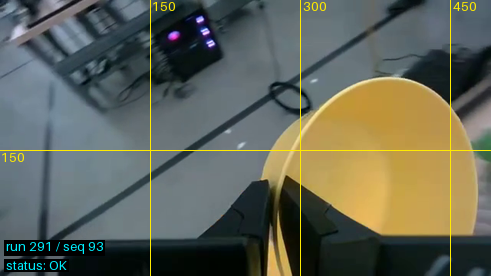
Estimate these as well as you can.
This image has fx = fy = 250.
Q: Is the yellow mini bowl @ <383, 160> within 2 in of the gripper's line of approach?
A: Nope
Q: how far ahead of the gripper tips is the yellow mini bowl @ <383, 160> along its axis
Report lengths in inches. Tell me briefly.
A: The approach depth from the fingertips to the yellow mini bowl @ <383, 160> is about 2.0 in.
